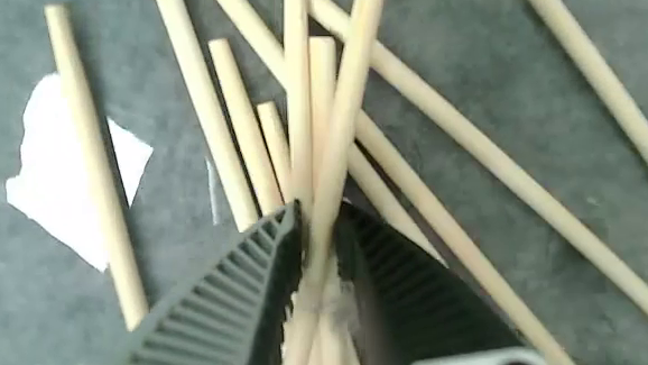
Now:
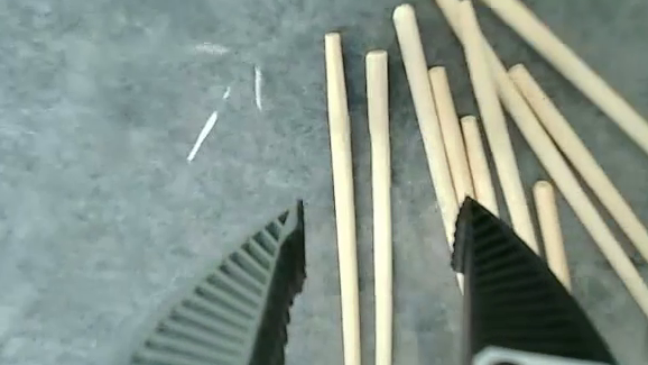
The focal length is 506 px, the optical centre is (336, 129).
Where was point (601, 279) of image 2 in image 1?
hidden
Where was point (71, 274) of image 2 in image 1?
out of view
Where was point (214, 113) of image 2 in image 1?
out of view
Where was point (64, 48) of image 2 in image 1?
out of view
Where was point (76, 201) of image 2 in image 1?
out of view
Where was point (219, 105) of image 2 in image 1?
out of view
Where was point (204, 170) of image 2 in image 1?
out of view
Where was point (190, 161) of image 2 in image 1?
out of view
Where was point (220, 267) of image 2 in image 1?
on the gripper
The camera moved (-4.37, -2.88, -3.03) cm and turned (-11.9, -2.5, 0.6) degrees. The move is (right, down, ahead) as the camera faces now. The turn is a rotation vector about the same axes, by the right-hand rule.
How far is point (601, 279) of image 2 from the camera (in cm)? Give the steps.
Match in image 1: hidden, so can't triangulate
Depth ~ 16.1 cm
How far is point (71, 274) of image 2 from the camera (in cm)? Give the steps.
Match in image 1: out of view, so can't triangulate
Depth ~ 16.5 cm
